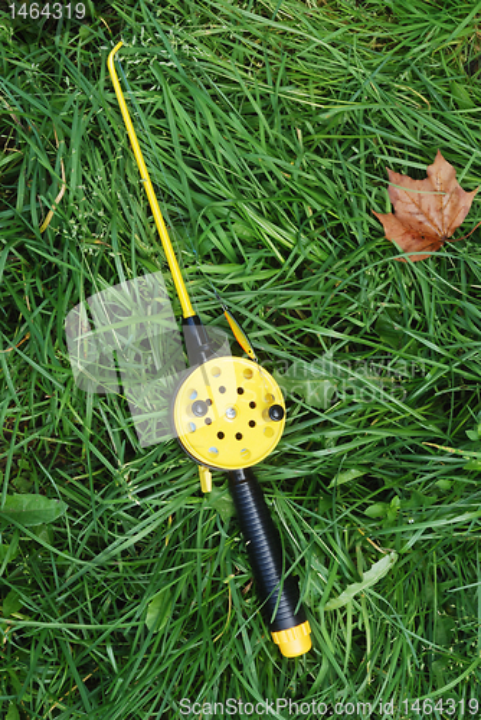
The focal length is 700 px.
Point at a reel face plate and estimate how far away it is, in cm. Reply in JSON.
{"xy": [228, 414], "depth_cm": 43.8}
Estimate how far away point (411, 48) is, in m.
0.500
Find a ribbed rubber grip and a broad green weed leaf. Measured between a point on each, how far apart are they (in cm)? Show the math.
Ribbed rubber grip: pixel (265, 553), depth ~ 44.1 cm
Broad green weed leaf: pixel (365, 582), depth ~ 45.0 cm
Offset across the image ~ 6.7 cm
Depth offset = 45.0 - 44.1 = 0.9 cm
Straight-line distance = sqrt(offset across the image**2 + depth offset**2) = sqrt(6.7**2 + 0.9**2) = 6.8 cm
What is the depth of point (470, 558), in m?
0.467
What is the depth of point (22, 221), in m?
0.462
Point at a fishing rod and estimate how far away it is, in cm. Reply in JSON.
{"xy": [228, 431], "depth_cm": 43.8}
